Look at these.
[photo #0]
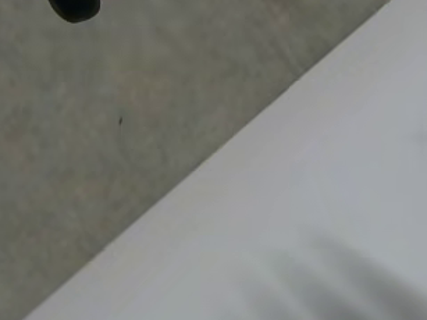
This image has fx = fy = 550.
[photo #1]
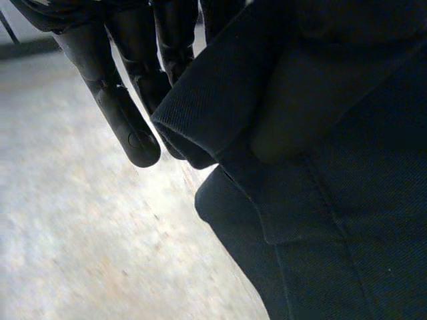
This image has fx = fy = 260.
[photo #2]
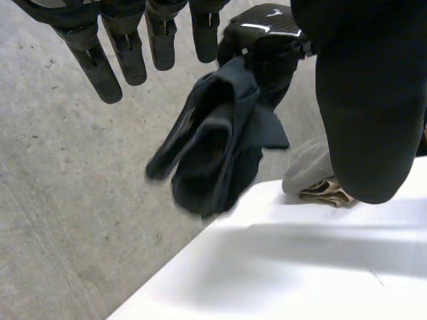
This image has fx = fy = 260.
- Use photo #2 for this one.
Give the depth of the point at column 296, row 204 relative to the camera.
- About 67.9 cm
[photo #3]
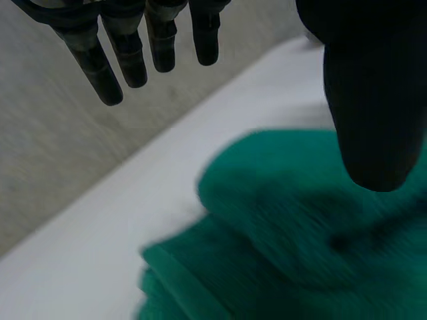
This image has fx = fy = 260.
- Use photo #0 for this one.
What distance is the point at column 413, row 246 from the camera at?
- About 29.7 cm
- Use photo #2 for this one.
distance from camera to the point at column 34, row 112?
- About 56.1 cm
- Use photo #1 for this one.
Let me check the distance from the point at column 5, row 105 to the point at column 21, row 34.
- About 40.9 cm
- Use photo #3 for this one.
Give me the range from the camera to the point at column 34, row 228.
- About 56.2 cm
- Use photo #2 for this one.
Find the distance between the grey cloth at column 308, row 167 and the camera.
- About 61.2 cm
